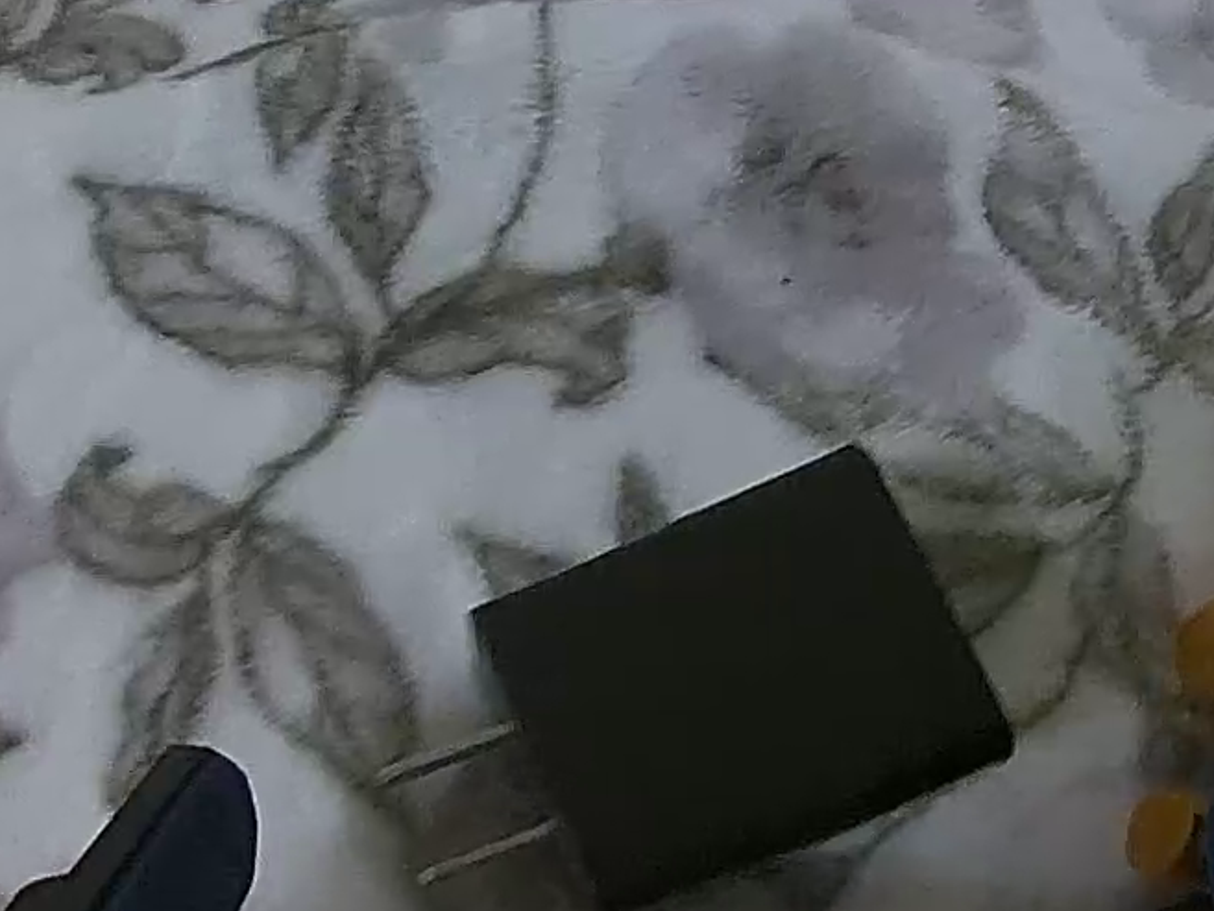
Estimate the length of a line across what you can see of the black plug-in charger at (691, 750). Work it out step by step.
Real size ~ 3.8 cm
Endpoints: (604, 552), (743, 867)
Size in the image = sqrt((743 - 604)**2 + (867 - 552)**2) = 344 px
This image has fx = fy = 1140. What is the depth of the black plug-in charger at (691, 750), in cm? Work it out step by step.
Depth = focal length * real size / size in the image = 1140 * 3.8 / 344 = 12.6 cm
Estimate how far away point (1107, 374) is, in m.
0.184
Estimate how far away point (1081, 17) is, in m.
0.226
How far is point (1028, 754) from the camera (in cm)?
15.2
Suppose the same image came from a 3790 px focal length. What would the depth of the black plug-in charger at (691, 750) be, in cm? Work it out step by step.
Depth = focal length * real size / size in the image = 3790 * 3.8 / 344 = 41.9 cm
